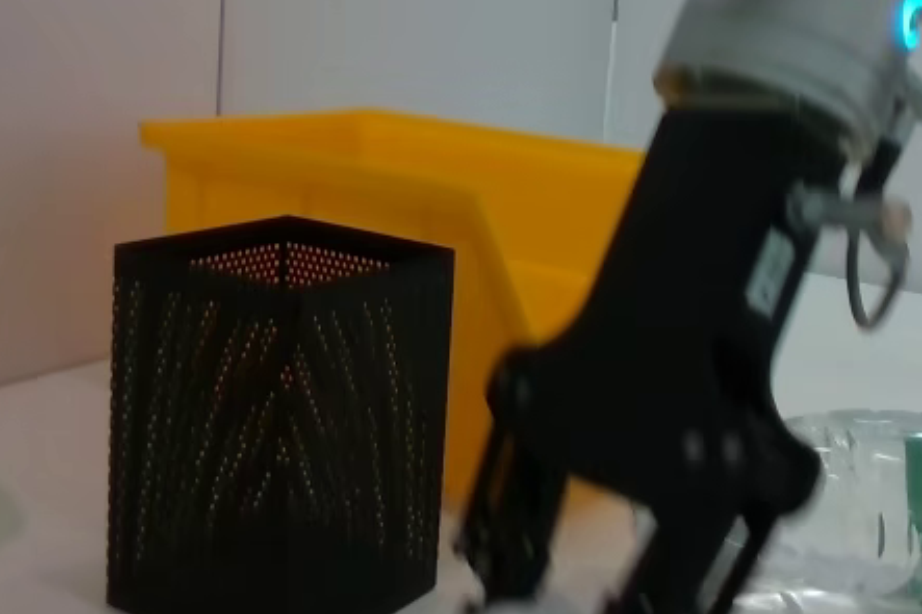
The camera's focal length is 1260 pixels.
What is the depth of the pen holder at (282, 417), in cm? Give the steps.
True size ≈ 9.6 cm
Opposite edges: (111, 434), (443, 442)
Apparent size = √((443 − 111)² + (442 − 434)²) = 332 px
Distance = focal length × true size / apparent size = 1260 × 9.6 / 332 = 36.4 cm
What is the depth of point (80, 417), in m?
0.527
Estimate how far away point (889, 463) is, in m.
0.405
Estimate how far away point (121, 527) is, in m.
0.369
